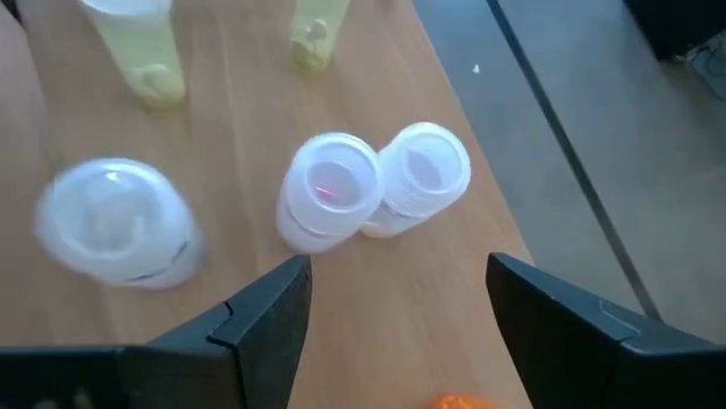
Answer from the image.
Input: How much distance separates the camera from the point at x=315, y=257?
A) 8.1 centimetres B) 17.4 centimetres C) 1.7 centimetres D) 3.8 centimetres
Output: B)
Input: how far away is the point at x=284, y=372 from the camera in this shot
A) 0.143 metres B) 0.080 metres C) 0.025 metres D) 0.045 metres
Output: B)
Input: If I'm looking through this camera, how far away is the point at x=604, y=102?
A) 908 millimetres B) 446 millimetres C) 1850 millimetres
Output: C)
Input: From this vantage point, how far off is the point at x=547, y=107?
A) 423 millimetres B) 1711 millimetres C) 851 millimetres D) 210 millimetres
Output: B)
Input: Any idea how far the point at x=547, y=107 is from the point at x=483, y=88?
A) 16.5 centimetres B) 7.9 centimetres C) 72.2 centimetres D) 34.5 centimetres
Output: D)
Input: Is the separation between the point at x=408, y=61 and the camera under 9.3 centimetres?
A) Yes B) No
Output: B)
